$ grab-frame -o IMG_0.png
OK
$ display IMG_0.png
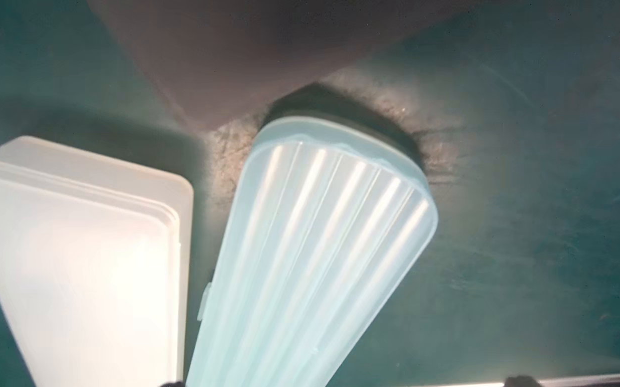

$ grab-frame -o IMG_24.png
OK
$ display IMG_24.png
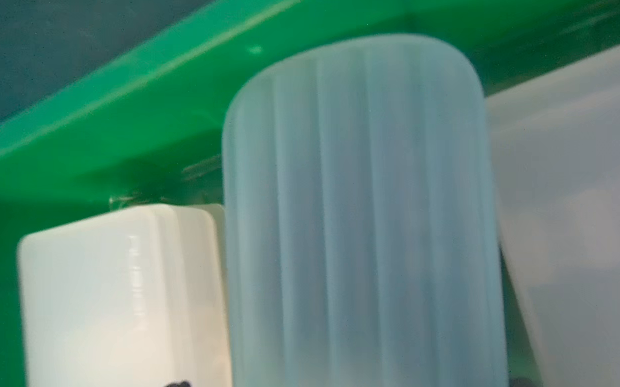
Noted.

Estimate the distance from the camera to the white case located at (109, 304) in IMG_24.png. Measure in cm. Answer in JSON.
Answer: {"value_cm": 11.2}
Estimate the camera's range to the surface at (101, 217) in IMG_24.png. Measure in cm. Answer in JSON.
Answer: {"value_cm": 11.8}
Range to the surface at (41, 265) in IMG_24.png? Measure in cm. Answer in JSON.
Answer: {"value_cm": 12.8}
